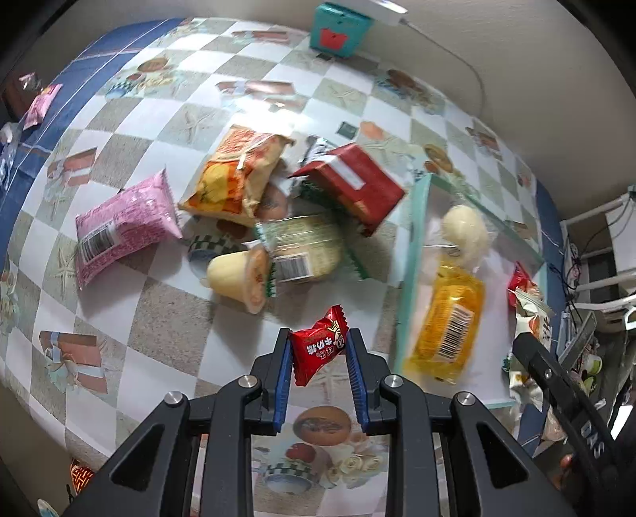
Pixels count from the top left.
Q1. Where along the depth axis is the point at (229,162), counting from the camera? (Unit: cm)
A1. Approx. 16.1 centimetres.

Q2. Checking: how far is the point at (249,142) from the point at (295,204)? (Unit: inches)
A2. Approx. 2.6 inches.

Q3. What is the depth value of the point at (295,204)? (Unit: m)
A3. Approx. 0.206 metres.

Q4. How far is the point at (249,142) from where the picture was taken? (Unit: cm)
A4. Approx. 17.2 centimetres.

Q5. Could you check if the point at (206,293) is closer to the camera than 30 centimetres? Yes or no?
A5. Yes.

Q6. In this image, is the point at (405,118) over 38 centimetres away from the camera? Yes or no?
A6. No.

